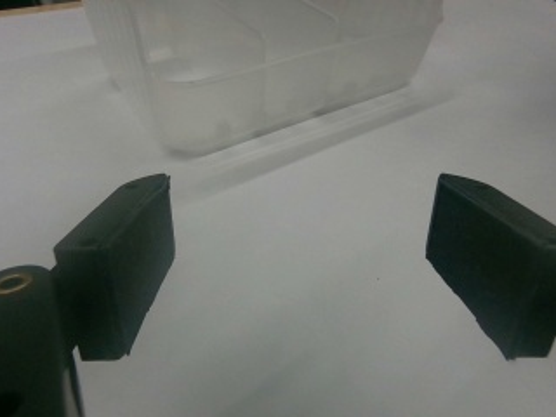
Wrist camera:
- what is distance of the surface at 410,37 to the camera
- Estimated at 26.0 centimeters.
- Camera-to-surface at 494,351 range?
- Roughly 15.2 centimeters.
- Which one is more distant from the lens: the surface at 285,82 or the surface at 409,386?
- The surface at 285,82 is farther.
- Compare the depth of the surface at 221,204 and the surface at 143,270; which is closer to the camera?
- The surface at 143,270 is nearer the lens.
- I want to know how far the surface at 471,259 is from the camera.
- About 8.7 centimeters.
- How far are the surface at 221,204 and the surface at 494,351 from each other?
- About 13.9 centimeters.
